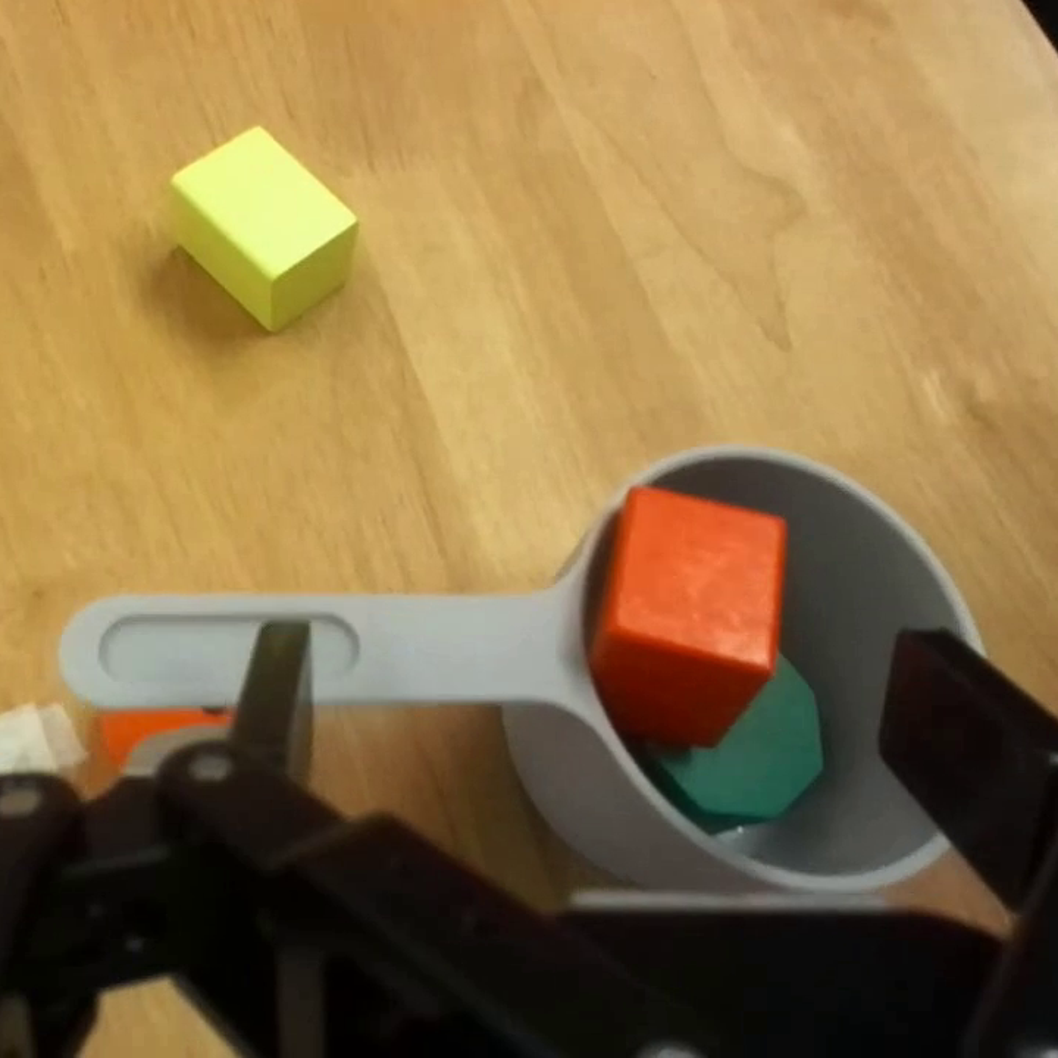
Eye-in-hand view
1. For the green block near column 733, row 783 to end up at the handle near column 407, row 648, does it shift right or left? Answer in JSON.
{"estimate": "left"}
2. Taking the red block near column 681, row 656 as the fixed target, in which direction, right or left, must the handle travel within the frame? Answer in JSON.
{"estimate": "right"}
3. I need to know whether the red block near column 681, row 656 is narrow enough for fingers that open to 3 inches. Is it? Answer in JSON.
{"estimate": true}
